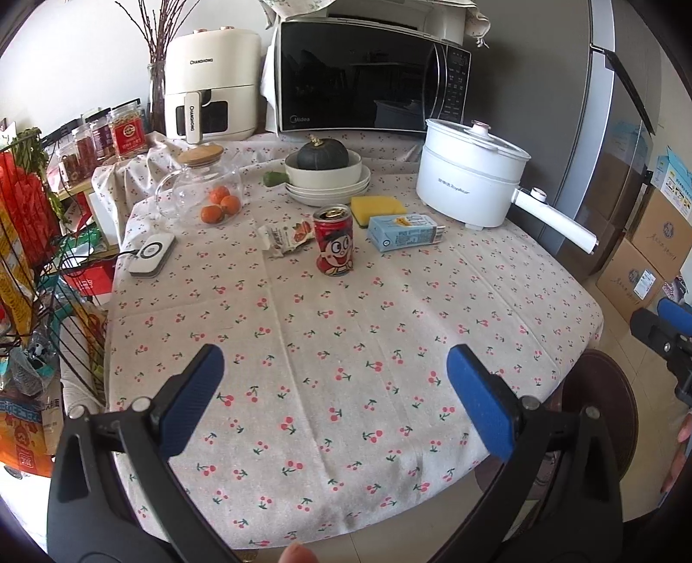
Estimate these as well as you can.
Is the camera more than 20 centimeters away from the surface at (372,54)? Yes
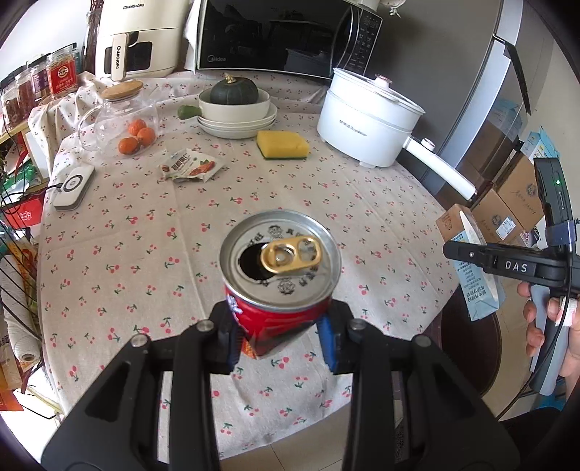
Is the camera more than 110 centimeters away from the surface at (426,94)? No
